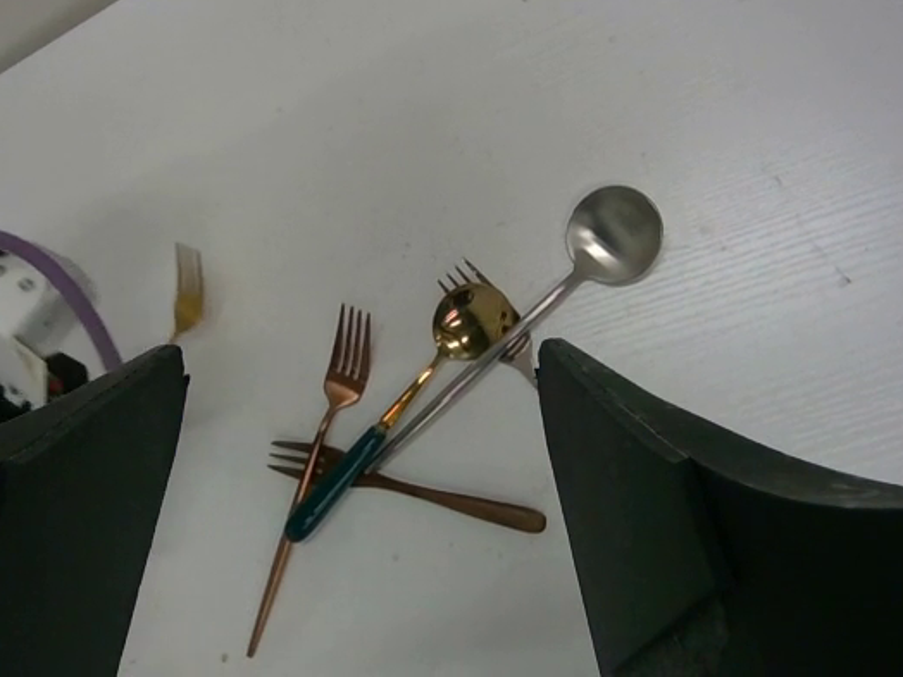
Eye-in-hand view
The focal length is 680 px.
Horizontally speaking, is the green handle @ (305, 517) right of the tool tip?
Nope
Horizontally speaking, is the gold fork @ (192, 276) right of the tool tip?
Nope
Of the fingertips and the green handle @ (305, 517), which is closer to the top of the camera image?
The fingertips
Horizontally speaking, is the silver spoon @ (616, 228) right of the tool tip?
Yep
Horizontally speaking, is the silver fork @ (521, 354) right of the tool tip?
Yep
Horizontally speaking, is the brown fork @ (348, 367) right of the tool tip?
Nope
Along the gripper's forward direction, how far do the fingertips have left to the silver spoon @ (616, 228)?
15.4 cm
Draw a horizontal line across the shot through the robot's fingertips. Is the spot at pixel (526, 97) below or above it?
Above
